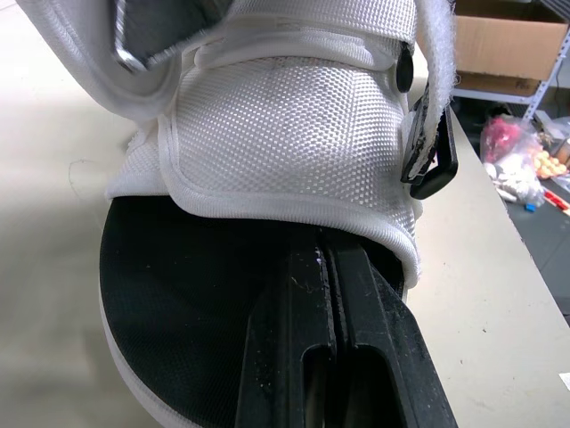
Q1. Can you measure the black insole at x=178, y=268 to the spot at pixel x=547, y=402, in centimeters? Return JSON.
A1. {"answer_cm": 12}

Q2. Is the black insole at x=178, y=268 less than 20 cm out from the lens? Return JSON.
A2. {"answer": true}

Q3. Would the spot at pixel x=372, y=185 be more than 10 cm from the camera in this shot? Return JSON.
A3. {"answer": false}

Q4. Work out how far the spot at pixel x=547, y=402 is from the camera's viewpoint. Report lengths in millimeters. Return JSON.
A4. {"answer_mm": 103}

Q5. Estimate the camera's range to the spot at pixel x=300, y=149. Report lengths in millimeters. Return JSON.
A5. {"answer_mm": 82}

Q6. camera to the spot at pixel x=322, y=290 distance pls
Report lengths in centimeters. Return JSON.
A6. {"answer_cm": 6}

